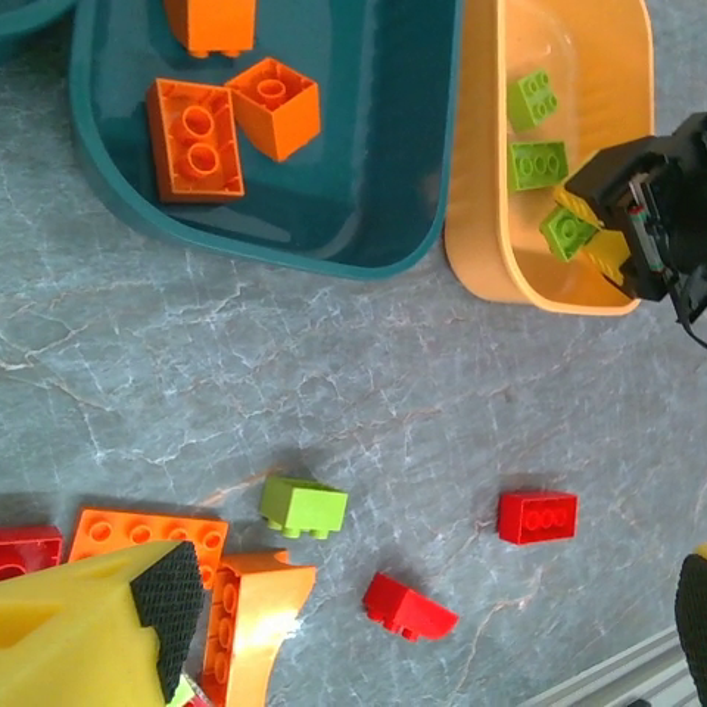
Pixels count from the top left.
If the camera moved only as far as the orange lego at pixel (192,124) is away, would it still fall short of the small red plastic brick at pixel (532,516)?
yes
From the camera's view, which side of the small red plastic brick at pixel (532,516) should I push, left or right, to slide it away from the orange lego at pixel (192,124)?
left
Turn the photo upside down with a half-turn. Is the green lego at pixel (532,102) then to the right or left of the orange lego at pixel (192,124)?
left
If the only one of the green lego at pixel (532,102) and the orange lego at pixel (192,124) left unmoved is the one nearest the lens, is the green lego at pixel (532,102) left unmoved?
no
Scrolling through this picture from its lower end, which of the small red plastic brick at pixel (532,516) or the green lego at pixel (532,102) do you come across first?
the small red plastic brick
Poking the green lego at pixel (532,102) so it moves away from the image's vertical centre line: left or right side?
left
